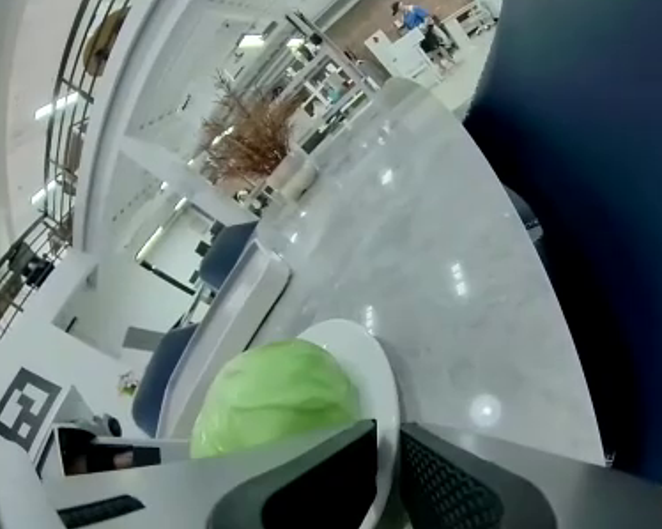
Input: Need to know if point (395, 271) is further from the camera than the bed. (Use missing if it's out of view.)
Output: missing
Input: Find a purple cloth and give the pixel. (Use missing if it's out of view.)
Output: missing
